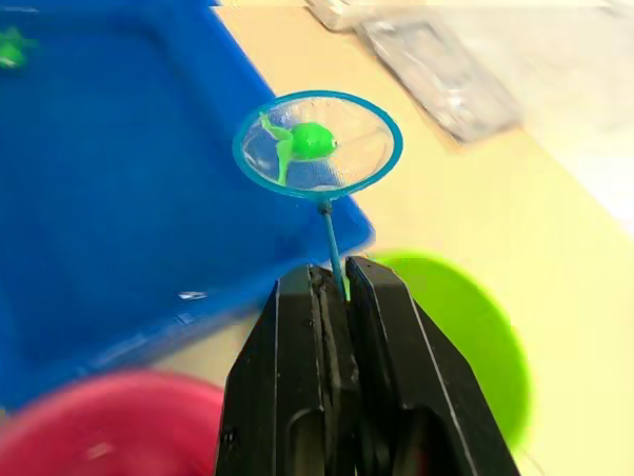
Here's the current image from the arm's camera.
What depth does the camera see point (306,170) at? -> About 17.9 centimetres.
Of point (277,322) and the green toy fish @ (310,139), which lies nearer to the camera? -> Point (277,322).
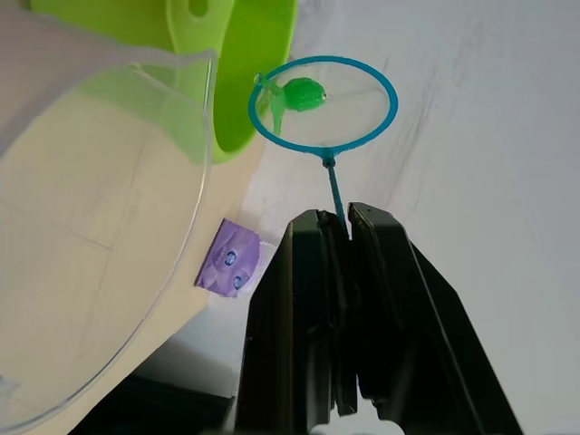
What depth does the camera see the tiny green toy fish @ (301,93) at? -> About 18.3 centimetres.
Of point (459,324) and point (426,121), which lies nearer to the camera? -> Point (459,324).
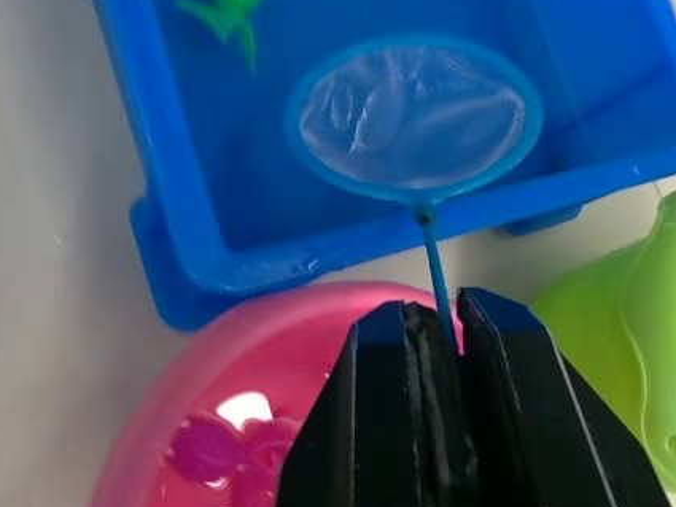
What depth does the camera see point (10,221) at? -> About 21.7 centimetres.
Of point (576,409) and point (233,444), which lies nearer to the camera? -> Point (576,409).
